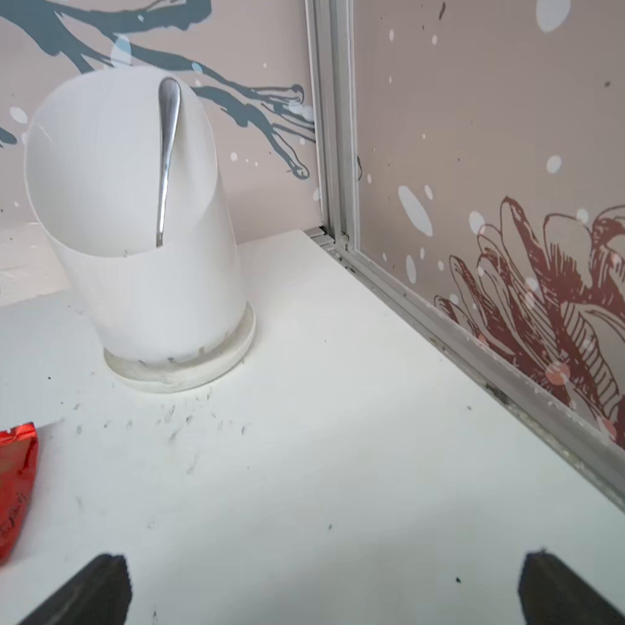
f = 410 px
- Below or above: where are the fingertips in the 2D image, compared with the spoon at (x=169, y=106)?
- In the 2D image, the fingertips are below the spoon at (x=169, y=106).
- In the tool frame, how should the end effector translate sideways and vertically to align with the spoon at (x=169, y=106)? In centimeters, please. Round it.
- Move the gripper 10 centimeters to the left and 9 centimeters up.
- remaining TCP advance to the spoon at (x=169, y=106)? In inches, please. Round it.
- The spoon at (x=169, y=106) is 10 inches ahead.
